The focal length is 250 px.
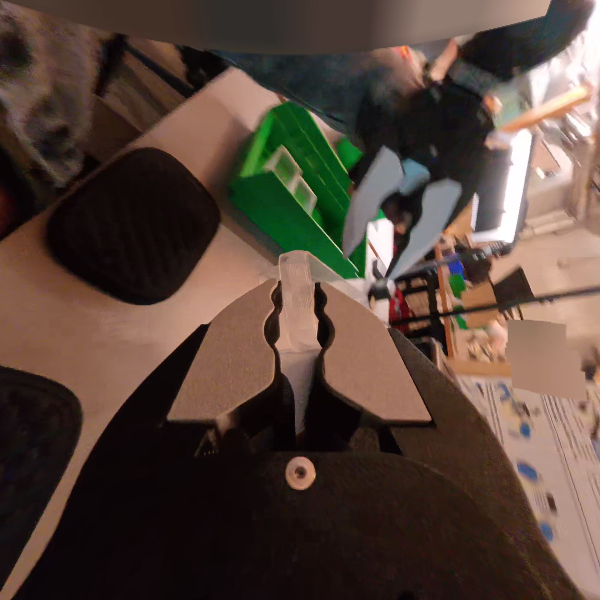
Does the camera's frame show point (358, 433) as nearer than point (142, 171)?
Yes

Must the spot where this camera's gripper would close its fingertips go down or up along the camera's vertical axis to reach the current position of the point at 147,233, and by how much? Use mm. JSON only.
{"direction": "up", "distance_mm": 62}

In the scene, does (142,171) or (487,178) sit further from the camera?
(487,178)

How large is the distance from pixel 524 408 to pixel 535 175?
642.0 centimetres

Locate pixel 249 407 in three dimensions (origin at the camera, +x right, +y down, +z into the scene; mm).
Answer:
(-13, 28, 67)

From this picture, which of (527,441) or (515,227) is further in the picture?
(515,227)

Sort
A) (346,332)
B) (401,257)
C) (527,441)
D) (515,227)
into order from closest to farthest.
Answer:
(346,332)
(401,257)
(527,441)
(515,227)

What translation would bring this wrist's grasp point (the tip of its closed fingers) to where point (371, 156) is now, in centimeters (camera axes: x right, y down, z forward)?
(5.8, -10.8, 5.9)

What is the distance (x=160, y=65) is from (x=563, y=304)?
5.677 m

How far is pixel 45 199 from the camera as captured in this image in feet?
0.751

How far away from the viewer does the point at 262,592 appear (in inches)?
1.45

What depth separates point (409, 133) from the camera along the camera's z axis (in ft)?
0.648

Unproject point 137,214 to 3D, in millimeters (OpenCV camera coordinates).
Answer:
(-171, -90, 265)

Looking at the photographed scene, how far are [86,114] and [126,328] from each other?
0.184 meters

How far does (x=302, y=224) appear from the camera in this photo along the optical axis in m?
0.397

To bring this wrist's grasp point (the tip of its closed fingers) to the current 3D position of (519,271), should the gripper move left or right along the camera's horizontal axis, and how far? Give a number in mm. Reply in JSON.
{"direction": "right", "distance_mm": 1480}

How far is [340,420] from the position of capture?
0.071 meters

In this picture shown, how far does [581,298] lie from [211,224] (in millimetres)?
5675

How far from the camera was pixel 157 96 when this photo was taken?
1.158m

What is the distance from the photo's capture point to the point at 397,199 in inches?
9.07

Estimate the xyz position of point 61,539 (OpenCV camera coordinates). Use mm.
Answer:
(-42, 42, 44)

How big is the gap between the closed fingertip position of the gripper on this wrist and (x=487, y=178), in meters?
0.839

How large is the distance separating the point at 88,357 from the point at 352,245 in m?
0.254

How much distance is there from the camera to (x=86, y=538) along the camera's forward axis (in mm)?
44

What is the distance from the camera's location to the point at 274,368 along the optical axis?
0.077 meters

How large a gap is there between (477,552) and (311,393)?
0.430m

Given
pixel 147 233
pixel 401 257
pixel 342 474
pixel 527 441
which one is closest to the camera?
pixel 342 474
